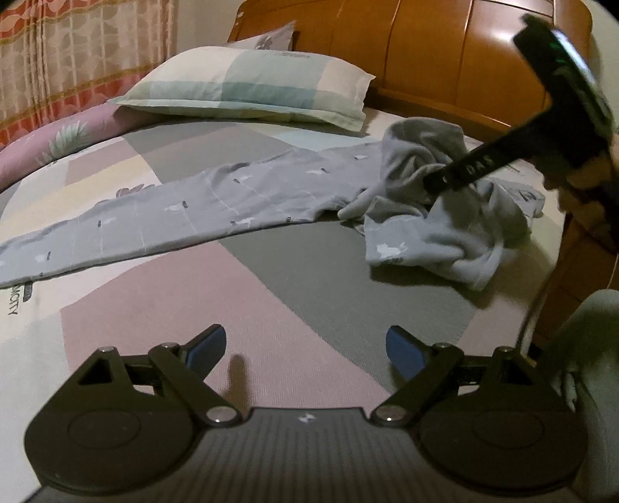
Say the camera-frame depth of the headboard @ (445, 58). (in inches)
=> 23.9
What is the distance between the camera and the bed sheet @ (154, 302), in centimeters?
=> 20.3
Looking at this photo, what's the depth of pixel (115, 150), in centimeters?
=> 53.1
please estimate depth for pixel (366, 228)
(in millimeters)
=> 244
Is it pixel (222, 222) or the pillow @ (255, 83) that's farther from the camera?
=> pillow @ (255, 83)
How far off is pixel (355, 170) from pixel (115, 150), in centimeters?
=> 55.1
